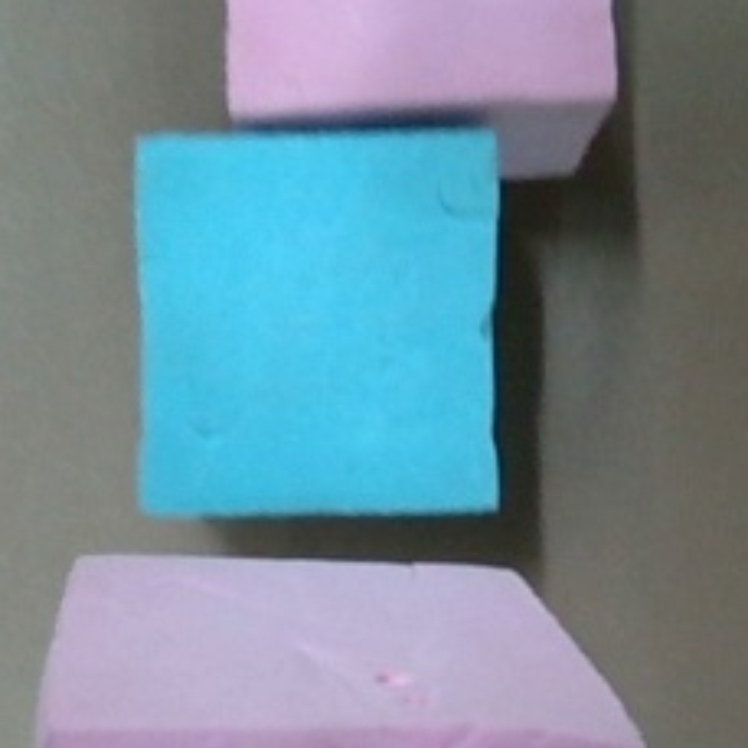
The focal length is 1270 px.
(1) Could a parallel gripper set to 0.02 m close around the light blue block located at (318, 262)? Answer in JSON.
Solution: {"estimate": false}
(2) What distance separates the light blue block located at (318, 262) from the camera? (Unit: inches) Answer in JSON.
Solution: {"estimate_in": 8.1}
